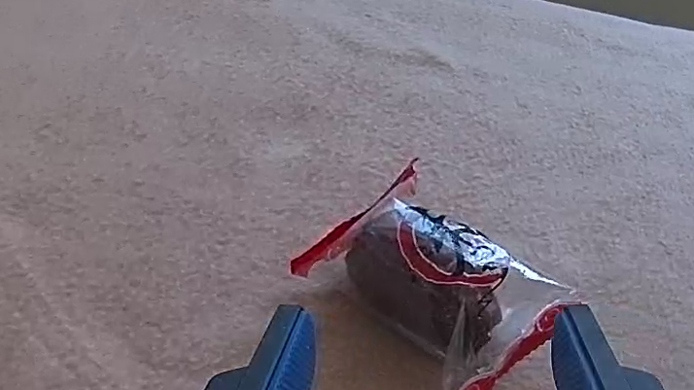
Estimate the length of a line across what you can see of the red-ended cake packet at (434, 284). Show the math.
Actual span ≈ 6.2 cm
Edge pixels: (358, 213), (517, 361)
Span in pixels = √((517 − 358)² + (361 − 213)²) = 217 px
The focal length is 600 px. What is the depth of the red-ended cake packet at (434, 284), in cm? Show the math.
Depth = focal length × actual span / span in pixels = 600 × 6.2 / 217 = 17.1 cm
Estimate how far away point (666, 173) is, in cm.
25.6
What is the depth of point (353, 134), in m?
0.228
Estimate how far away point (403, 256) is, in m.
0.161
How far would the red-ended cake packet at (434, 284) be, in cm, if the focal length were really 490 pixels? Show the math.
Depth = focal length × actual span / span in pixels = 490 × 6.2 / 217 = 14.0 cm
